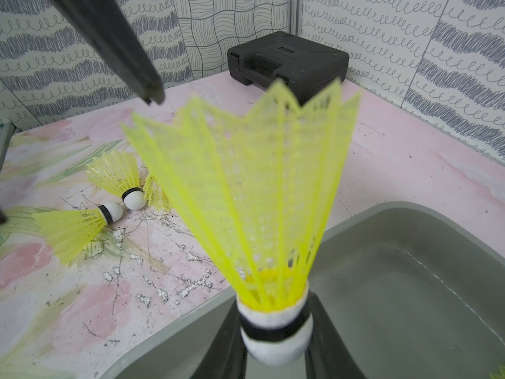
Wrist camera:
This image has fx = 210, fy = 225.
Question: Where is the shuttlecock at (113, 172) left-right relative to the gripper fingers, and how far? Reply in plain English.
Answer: 8.8 in to the left, approximately.

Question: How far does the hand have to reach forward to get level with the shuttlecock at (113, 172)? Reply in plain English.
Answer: 8.0 in forward.

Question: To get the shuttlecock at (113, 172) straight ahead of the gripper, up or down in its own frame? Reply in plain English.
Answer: Move down.

